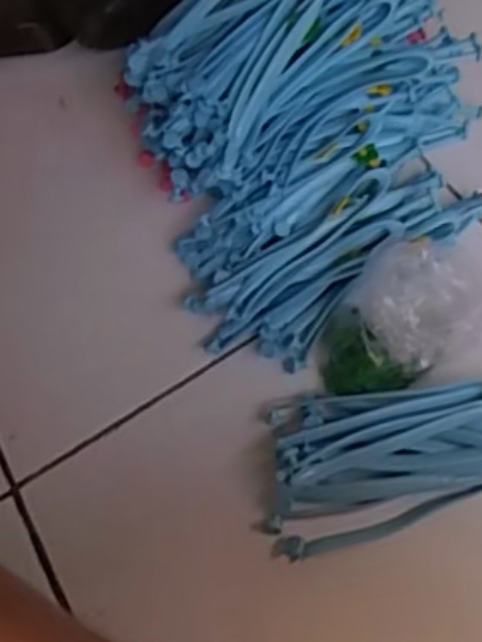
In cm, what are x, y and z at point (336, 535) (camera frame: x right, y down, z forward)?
(6.3, 13.3, 58.3)

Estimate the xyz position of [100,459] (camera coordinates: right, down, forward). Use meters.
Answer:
(-0.096, 0.091, 0.622)

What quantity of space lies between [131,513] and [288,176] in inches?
10.01

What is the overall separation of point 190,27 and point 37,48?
21.7cm

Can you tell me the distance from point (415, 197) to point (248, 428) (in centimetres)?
20.9

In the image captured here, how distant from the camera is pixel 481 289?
1.983 ft

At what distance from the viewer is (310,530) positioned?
0.587m

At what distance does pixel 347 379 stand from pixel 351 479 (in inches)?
2.52

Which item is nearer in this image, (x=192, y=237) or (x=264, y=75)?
(x=264, y=75)

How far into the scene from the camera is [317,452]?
0.573 meters

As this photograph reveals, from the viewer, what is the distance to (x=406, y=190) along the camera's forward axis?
639mm

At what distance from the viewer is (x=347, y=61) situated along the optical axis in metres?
0.592

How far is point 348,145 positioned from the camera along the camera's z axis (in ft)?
2.031

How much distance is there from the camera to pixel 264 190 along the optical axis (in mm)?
617

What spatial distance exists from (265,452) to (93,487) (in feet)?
0.391

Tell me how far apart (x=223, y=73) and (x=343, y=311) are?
0.191 m

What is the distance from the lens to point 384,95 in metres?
0.600

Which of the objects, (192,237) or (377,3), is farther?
(192,237)

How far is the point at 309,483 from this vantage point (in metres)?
0.571

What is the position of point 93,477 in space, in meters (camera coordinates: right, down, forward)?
(-0.099, 0.102, 0.617)
